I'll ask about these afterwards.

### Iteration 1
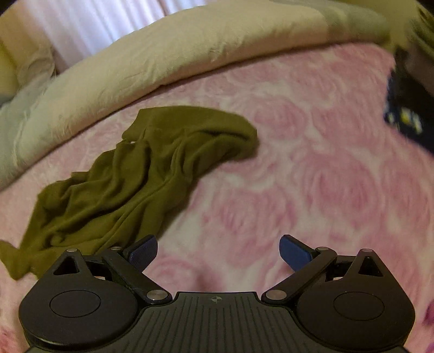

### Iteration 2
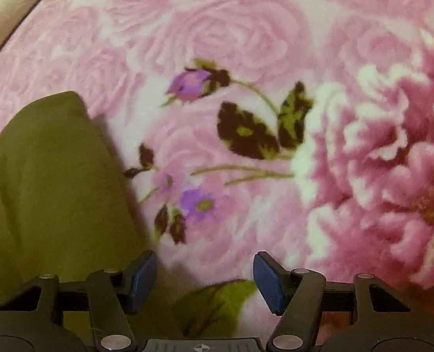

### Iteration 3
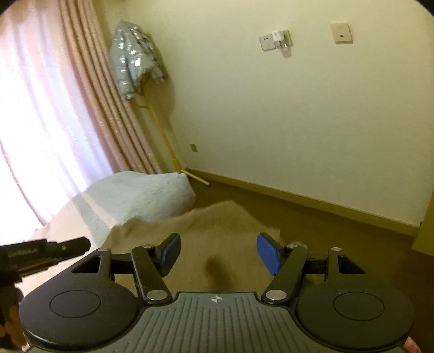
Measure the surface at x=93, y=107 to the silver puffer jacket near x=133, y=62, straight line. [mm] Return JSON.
{"answer_mm": 501}

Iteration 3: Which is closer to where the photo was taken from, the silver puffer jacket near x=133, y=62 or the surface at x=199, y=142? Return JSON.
{"answer": "silver puffer jacket near x=133, y=62"}

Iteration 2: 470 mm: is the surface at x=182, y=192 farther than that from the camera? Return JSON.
{"answer": false}

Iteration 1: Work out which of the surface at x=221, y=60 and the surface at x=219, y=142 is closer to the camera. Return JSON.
{"answer": "surface at x=219, y=142"}

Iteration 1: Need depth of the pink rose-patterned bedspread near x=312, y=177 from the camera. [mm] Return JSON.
{"answer_mm": 254}

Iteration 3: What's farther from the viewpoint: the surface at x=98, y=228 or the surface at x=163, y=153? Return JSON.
{"answer": "surface at x=163, y=153"}

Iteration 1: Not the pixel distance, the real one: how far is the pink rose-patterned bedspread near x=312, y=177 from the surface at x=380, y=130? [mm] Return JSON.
{"answer_mm": 180}

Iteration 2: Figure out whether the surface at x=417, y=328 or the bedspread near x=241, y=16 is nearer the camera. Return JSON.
{"answer": "surface at x=417, y=328"}

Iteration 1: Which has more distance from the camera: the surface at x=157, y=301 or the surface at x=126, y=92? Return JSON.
{"answer": "surface at x=126, y=92"}

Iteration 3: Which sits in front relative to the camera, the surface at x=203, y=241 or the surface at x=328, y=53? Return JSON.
{"answer": "surface at x=203, y=241"}

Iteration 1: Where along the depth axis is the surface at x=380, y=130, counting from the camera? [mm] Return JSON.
{"answer_mm": 260}

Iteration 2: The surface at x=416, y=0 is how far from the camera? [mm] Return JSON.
{"answer_mm": 164}

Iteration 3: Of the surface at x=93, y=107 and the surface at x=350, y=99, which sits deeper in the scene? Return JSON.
{"answer": "surface at x=93, y=107"}

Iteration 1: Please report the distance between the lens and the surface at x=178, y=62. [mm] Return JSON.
{"answer_mm": 407}

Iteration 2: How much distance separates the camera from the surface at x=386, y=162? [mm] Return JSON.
{"answer_mm": 150}

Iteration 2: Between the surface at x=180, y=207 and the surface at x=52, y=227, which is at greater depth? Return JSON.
{"answer": "surface at x=180, y=207"}

